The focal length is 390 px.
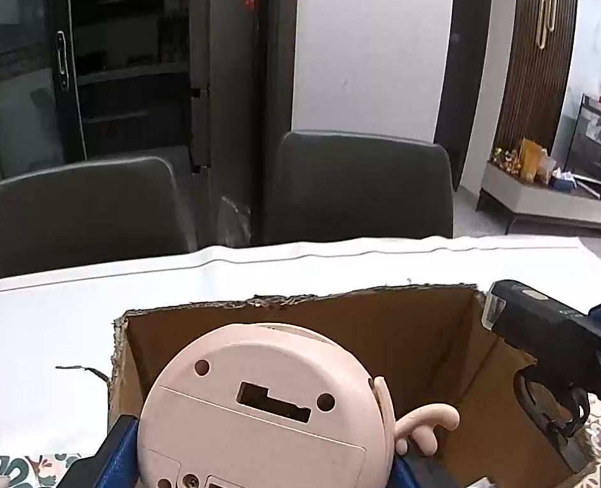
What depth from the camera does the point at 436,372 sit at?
0.28 metres

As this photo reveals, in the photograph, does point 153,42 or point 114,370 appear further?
point 153,42

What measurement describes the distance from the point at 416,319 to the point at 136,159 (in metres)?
0.46

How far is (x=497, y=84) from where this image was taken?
232.7 centimetres

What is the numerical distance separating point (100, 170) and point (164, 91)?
2.62 m

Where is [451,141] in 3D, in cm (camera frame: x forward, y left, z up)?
(296.7, -123.3, 87.3)

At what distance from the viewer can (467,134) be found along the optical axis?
2746 millimetres

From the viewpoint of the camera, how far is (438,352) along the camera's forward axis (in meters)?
0.27

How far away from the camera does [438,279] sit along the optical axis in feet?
1.71

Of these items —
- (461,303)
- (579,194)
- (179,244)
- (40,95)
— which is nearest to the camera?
(461,303)

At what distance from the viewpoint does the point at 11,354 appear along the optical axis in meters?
0.33

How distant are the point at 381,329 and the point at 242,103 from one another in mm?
1343

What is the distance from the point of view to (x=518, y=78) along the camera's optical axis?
2.23m

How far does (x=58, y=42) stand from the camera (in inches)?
38.56

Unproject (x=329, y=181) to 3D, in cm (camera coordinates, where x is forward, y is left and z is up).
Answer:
(71.7, -5.4, 11.7)

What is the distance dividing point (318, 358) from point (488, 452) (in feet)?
0.71

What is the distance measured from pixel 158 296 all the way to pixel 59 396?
17.1 centimetres

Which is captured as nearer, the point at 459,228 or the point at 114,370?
the point at 114,370

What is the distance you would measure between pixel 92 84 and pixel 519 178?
10.168ft

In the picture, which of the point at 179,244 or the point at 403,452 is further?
the point at 179,244

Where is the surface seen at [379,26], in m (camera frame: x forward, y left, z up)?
(1.185, -0.285, 0.763)

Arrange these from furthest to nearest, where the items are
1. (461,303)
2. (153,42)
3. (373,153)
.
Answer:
1. (153,42)
2. (373,153)
3. (461,303)

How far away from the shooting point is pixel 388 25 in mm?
1190
